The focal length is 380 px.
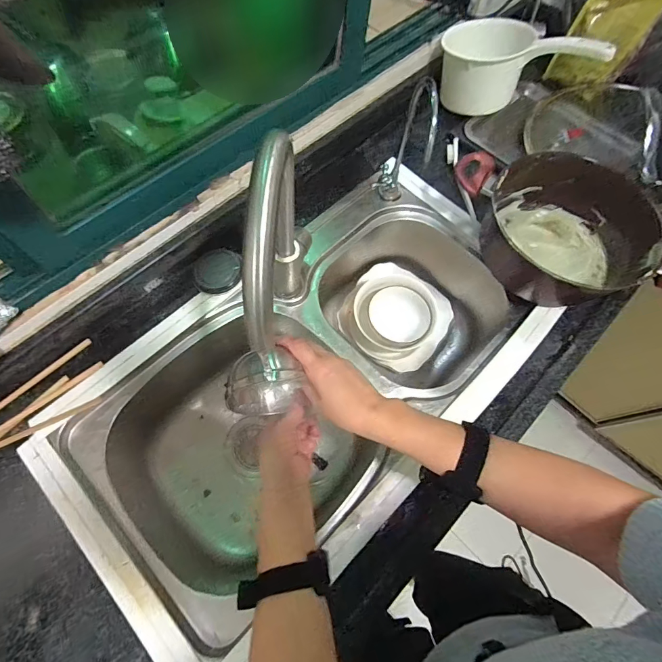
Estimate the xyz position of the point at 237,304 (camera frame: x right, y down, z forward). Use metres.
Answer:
(-0.150, -0.041, 0.585)

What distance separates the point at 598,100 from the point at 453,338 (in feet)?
1.847

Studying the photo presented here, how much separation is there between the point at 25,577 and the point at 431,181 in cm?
83.6

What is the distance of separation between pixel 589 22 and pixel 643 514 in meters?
0.855

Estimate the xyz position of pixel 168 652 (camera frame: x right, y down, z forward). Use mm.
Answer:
(-180, 353, 404)

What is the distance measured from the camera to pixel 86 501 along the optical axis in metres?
0.454

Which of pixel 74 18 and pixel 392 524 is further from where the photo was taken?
pixel 74 18

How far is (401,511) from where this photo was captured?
1.613 ft

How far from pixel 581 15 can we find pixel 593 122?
0.188 m

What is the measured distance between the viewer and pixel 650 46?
75.5 cm

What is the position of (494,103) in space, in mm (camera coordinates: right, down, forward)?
(298, -421, 714)

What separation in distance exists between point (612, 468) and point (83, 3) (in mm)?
2920

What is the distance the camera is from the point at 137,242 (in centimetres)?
51.5

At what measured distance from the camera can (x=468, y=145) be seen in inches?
28.52

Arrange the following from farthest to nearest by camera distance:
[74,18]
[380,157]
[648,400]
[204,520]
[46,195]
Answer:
[74,18] → [648,400] → [380,157] → [204,520] → [46,195]

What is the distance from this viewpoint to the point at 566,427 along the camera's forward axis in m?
1.378

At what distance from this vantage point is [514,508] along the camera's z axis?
1.140 ft

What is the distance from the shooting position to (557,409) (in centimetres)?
139.1

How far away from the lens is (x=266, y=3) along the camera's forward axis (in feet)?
2.066

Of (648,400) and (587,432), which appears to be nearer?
(648,400)

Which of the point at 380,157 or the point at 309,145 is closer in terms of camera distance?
the point at 309,145

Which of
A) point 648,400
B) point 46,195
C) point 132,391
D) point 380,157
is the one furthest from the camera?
point 648,400

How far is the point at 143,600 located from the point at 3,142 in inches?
18.82
